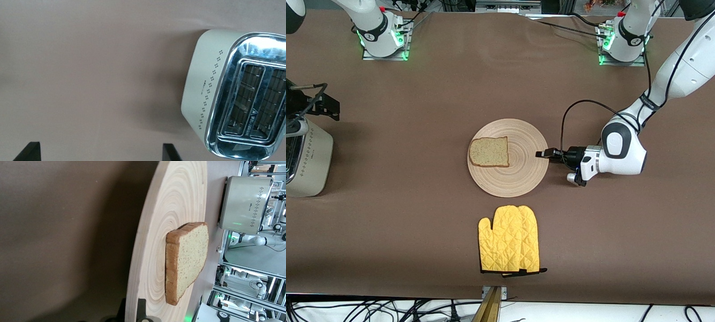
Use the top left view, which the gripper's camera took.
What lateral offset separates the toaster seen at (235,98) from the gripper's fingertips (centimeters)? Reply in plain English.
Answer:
25.2 cm to the right, approximately.
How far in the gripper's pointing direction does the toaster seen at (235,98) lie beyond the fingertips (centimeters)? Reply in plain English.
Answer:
Something like 24.6 cm.
